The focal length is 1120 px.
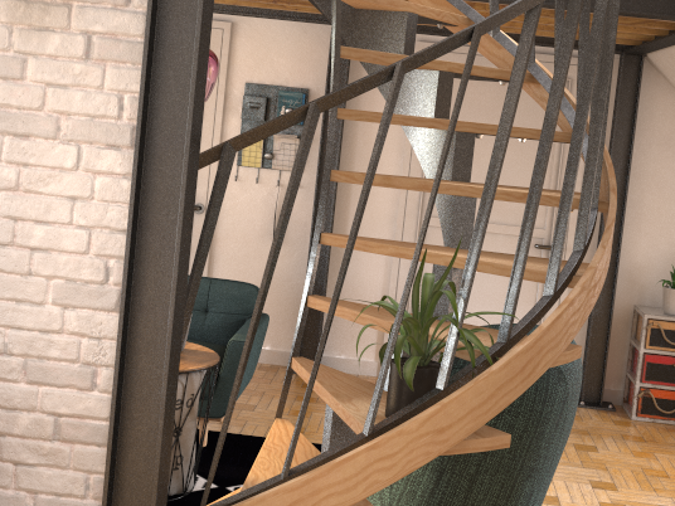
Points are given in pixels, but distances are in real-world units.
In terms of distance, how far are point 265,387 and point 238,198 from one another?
4.42 feet

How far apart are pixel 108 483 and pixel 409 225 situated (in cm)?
484

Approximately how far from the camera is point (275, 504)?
3.07 m

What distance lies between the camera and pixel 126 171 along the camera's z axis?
2876mm

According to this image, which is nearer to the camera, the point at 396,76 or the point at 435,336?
the point at 396,76

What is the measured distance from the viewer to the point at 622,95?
23.8 ft

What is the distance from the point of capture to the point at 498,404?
10.6ft

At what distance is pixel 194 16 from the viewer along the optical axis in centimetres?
277

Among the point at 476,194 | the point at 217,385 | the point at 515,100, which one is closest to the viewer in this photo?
the point at 515,100

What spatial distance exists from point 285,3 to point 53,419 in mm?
4102

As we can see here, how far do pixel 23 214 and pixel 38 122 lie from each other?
0.24 meters

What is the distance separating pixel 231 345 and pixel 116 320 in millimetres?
2767

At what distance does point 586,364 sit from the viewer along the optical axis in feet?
24.4

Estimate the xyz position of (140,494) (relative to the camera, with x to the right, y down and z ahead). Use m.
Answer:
(-0.51, 0.62, 2.93)

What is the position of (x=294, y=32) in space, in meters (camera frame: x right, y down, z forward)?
(-0.29, -1.50, 7.49)

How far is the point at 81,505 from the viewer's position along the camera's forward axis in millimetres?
2992

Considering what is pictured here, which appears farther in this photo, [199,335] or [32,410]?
[199,335]

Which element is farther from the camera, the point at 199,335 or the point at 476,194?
the point at 199,335

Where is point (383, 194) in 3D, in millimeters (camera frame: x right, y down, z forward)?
(313, -399, 7565)

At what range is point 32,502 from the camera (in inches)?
118

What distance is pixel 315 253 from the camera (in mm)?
4050

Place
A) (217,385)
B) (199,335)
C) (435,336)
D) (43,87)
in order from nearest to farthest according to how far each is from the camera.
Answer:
(43,87) < (435,336) < (217,385) < (199,335)

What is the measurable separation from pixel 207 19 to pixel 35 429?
3.81ft
